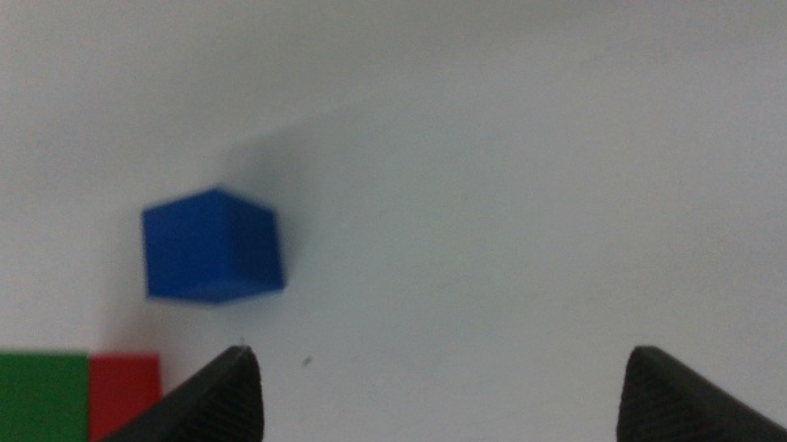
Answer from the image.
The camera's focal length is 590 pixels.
The side of the image the blue cube at <210, 245> must move toward to reach the green cube at <36, 400> is the left.
Sliding the green cube at <36, 400> over to the blue cube at <210, 245> would move it in the image in this vertical direction: up.
